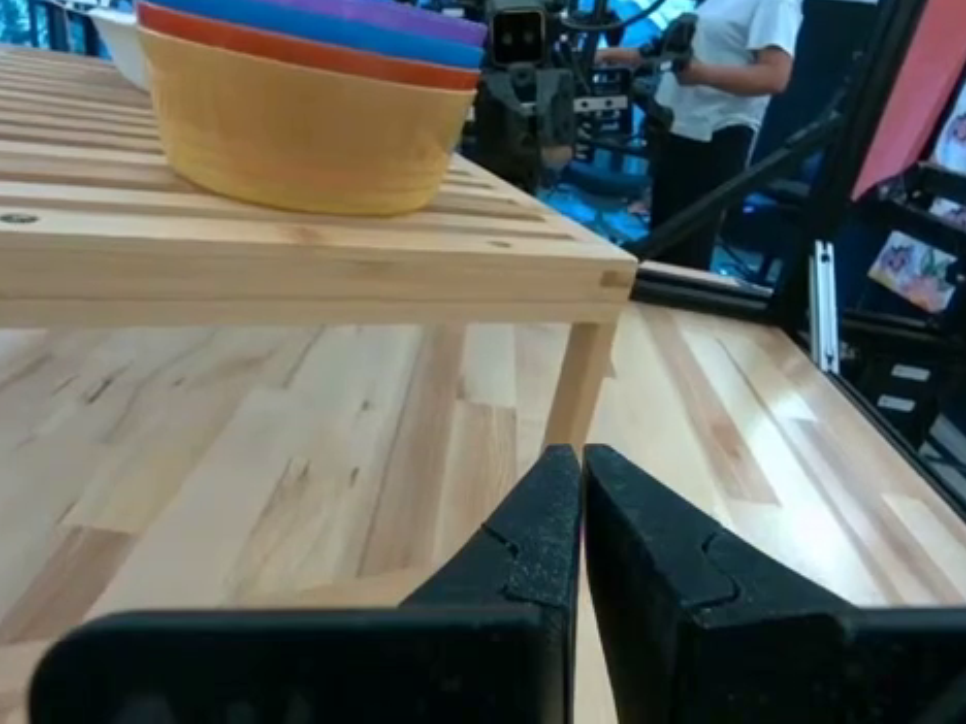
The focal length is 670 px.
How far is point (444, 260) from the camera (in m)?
0.219
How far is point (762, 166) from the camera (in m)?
0.743
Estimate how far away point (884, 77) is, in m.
0.689
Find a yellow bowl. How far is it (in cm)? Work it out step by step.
Location: (294, 137)
Endpoints: (156, 108), (446, 163)
Size in pixels = √((446 - 156)² + (163 - 108)²) = 295 px
Real size ≈ 9.6 cm
Distance from the camera = focal length · real size / size in pixels = 670 · 9.6 / 295 = 21.8 cm
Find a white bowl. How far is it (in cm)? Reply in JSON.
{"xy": [114, 23], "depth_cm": 32.8}
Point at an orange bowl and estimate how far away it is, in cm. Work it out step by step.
Location: (290, 50)
Endpoints: (136, 15), (474, 86)
Size in pixels = √((474 - 136)² + (86 - 15)²) = 345 px
Real size ≈ 10.4 cm
Distance from the camera = focal length · real size / size in pixels = 670 · 10.4 / 345 = 20.2 cm
